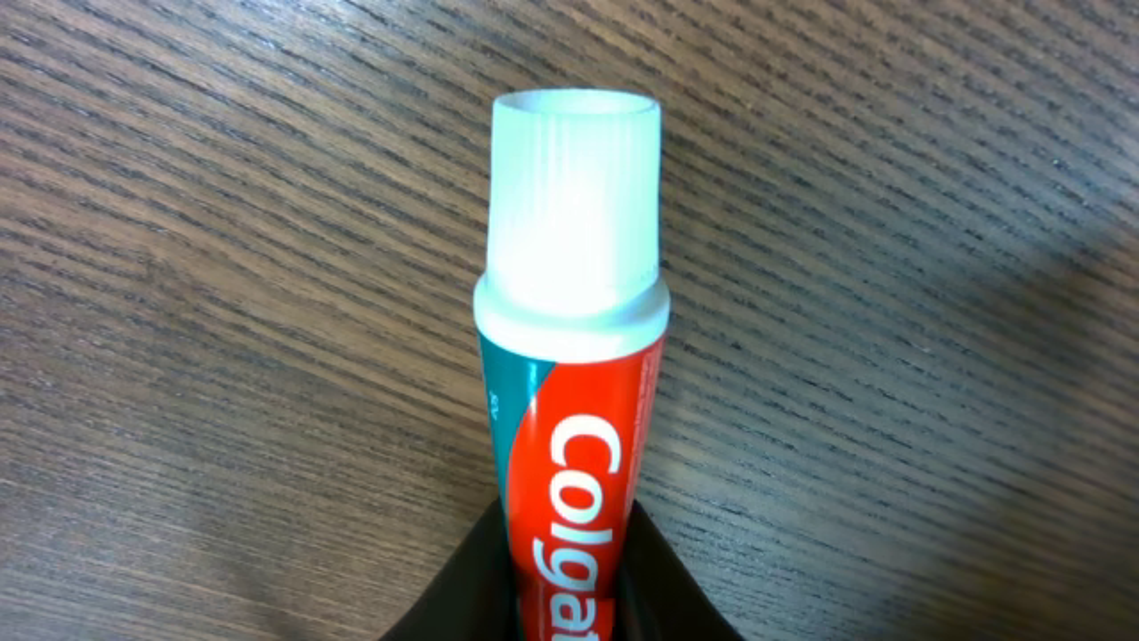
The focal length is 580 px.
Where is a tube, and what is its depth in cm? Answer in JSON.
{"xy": [572, 292], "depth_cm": 6.0}
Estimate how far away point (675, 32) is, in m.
0.065
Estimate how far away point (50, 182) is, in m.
0.072
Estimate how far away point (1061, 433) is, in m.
0.089
